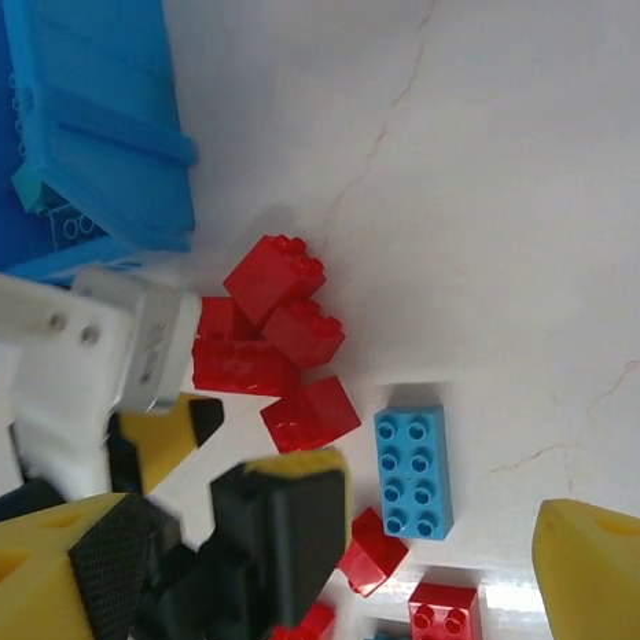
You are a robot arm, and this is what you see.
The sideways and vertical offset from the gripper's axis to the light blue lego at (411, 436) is 36 mm to the right and 93 mm down.
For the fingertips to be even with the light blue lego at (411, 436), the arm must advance 144 mm.
